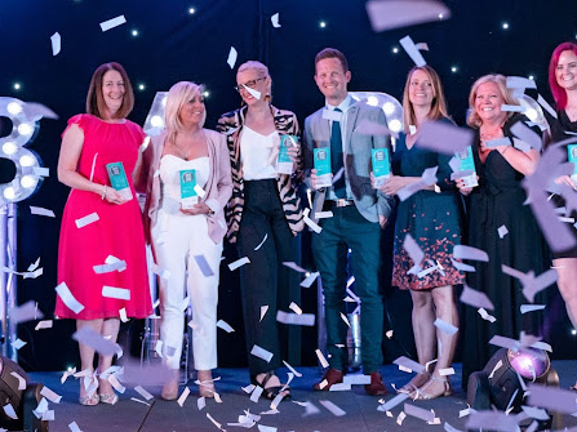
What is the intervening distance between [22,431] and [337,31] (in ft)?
11.6

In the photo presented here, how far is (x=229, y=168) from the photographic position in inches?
184

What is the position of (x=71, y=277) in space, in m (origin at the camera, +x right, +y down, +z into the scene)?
(-1.04, 0.30, 4.58)

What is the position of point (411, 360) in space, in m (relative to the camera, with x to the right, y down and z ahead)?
(0.73, 0.86, 5.59)

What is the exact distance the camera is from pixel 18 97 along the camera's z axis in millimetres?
5792

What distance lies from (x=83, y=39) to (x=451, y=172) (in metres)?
2.55

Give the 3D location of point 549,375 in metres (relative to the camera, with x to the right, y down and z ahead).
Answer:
(0.85, 0.52, 3.04)

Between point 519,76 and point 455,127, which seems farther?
point 519,76

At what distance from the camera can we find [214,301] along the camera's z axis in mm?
4655

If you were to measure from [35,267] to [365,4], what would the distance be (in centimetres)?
258

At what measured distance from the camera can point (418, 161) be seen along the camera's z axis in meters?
4.58

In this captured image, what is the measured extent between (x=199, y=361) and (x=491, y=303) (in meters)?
1.44

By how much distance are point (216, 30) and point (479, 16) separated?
1.64m

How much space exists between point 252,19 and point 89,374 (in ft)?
7.90

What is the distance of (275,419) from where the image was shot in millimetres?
4142

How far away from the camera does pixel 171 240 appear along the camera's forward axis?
459cm

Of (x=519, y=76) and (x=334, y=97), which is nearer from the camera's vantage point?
(x=334, y=97)

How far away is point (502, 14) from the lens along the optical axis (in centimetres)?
586

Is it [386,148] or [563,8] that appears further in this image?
[563,8]

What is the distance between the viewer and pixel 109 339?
4.68 metres

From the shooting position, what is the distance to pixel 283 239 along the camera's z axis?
4724 millimetres
